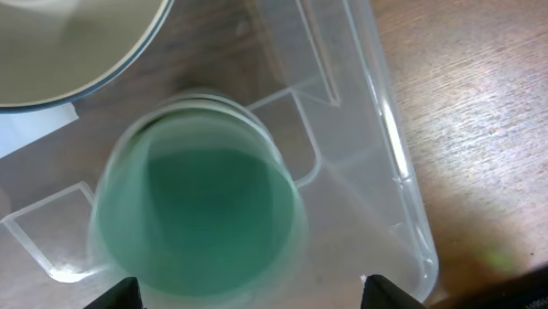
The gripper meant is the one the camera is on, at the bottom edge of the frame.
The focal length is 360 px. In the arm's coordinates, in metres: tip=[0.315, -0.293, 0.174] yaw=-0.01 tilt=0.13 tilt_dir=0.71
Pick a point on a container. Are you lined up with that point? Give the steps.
Container: at (325, 114)
Spot straight below the gripper: (232, 124)
Gap right in the image ≈ 0.070 m
Gap up in the image ≈ 0.008 m
Image right, in the arm's axes = (cos(yaw), sin(yaw)) = (cos(-0.01), sin(-0.01)) = (1.000, -0.010)
Image up, in the arm's axes = (-sin(yaw), cos(yaw)) = (0.010, 1.000)
Move = gap right · image right + gap up · image up = 0.070 · (1.000, -0.010) + 0.008 · (0.010, 1.000) = (0.070, 0.007) m
Goal = tip + move = (0.315, -0.293) + (0.070, 0.007) = (0.385, -0.286) m
Distance to move = √(0.070² + 0.007²) = 0.070 m
Lined up (within 0.02 m)? 0.070 ≥ 0.02, so no
